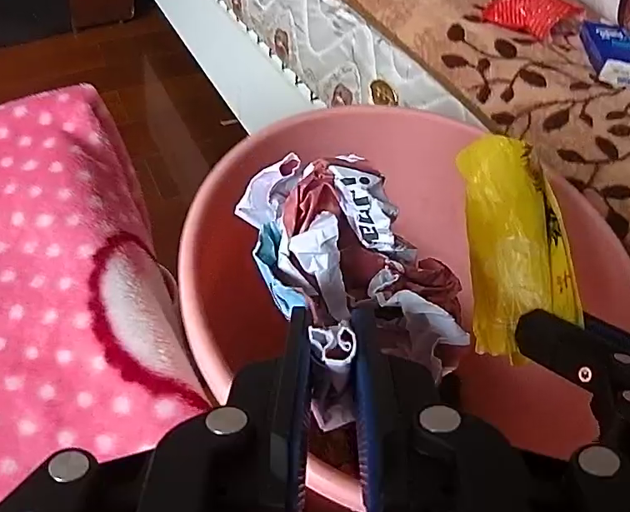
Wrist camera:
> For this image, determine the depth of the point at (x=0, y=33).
1033 millimeters.
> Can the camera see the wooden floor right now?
Yes.
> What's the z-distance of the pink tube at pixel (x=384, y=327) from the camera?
I can't spot any pink tube.
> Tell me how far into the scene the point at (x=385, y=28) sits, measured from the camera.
484 millimeters.
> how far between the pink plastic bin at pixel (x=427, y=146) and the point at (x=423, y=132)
9 millimeters.
